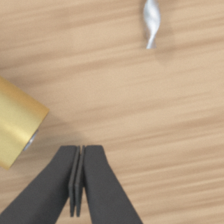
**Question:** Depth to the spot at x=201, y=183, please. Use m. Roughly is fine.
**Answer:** 0.18m, roughly.

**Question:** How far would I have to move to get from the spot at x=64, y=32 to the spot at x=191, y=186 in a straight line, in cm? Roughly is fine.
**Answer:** My estimate is 10cm.

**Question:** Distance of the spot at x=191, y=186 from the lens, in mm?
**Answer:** Roughly 176mm from the viewpoint.

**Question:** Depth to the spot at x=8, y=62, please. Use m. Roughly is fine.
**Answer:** Close to 0.16m.

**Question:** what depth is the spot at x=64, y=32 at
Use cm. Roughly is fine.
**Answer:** 16cm, roughly.

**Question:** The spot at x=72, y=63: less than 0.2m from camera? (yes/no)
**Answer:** yes

